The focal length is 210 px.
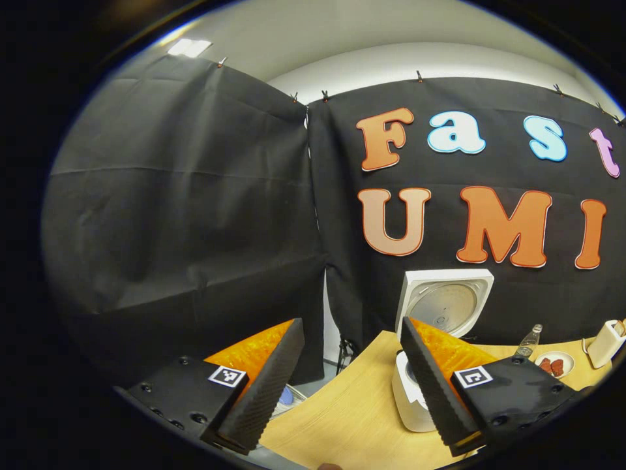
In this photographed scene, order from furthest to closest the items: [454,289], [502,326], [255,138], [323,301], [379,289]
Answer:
[323,301]
[379,289]
[255,138]
[502,326]
[454,289]

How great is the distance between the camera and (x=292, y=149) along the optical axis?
960mm

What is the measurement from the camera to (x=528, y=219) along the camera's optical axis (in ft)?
1.344

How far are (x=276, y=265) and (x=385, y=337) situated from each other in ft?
1.918

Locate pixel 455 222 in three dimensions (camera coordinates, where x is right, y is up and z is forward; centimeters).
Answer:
(49.5, 5.4, 60.7)

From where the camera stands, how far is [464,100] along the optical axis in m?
0.508

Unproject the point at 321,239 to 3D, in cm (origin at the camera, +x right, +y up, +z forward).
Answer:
(4.5, -2.9, 108.8)

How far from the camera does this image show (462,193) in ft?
1.893

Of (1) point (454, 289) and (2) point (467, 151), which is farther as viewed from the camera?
(2) point (467, 151)

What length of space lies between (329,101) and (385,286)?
1151mm

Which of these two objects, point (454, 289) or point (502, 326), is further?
point (502, 326)

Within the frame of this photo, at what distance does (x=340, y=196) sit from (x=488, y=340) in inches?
39.77

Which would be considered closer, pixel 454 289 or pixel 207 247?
pixel 454 289

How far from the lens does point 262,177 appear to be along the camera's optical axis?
816 mm

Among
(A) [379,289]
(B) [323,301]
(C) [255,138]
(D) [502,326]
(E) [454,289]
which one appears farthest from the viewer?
(B) [323,301]

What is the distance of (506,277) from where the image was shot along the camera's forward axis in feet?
1.565

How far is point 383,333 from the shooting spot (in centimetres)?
81.3

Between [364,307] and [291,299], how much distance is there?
0.444m

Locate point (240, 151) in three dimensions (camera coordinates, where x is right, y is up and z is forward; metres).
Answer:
(-0.297, 0.368, 0.731)

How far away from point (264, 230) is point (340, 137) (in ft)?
2.013

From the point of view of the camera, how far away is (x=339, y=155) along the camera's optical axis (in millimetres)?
968

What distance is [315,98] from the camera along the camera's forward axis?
999mm

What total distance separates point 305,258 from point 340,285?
27.4 centimetres
